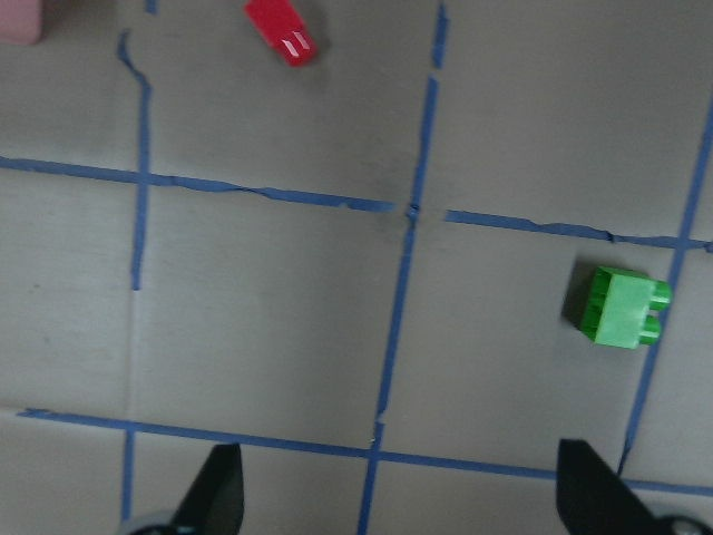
(1) Depth of the spot at pixel (452, 256) from the viewer?
A: 46.0 cm B: 24.5 cm C: 13.1 cm D: 7.0 cm
Solution: A
(2) What depth would a depth sensor at the camera report for the spot at pixel (471, 445)?
A: 50.0 cm B: 78.9 cm C: 31.6 cm
Solution: A
(3) How far is the spot at pixel (10, 143) to the spot at pixel (363, 55)?
A: 15.6 cm B: 31.3 cm
Solution: B
(4) Depth of the spot at pixel (10, 143) from the viewer?
A: 44.6 cm B: 10.3 cm C: 21.4 cm D: 5.0 cm
Solution: A
(5) Find the real distance, not the image one, between the spot at pixel (204, 134) and the spot at pixel (452, 256).
A: 12.9 cm B: 24.0 cm
Solution: B
